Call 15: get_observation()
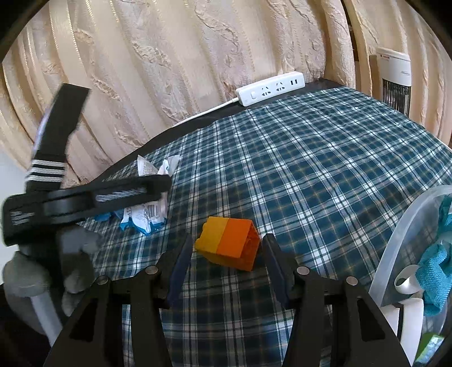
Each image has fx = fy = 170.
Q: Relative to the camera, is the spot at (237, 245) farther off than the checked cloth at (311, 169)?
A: no
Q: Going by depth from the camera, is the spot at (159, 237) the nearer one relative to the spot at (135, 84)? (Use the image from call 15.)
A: yes
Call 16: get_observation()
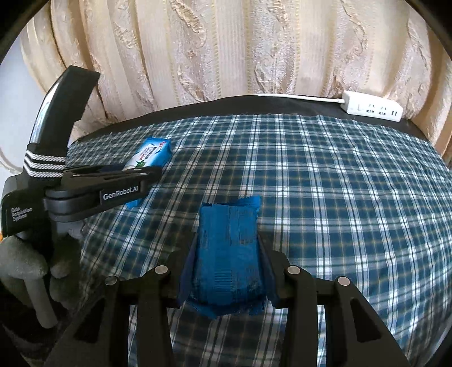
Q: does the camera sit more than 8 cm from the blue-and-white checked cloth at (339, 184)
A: yes
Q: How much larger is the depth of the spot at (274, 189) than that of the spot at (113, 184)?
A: 8 cm
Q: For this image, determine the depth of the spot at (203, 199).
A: 19 cm
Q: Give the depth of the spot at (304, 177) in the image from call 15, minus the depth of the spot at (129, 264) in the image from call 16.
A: 3 cm
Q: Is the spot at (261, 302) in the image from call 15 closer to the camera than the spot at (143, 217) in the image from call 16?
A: yes
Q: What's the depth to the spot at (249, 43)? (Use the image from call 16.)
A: 23 cm
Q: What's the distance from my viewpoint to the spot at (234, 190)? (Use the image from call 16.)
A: 19 cm
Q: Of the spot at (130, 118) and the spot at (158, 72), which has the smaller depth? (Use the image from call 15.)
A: the spot at (158, 72)
